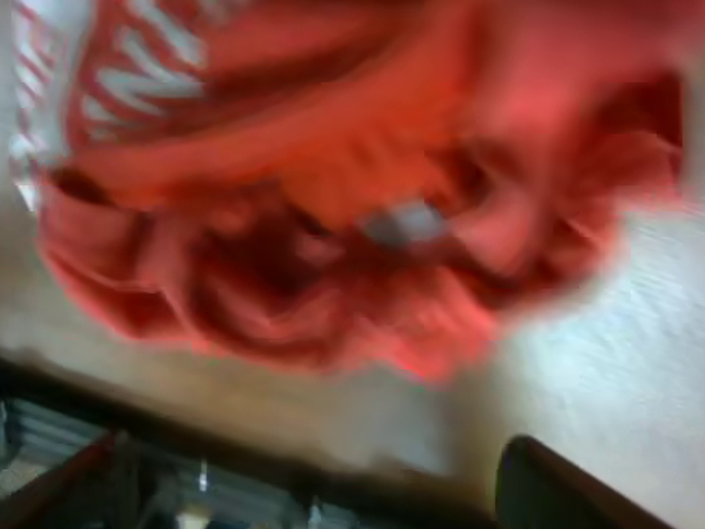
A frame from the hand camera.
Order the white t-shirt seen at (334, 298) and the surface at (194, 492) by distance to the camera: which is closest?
I can't see the white t-shirt here.

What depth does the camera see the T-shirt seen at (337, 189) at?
18.7 cm

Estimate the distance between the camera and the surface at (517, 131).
16.1 cm

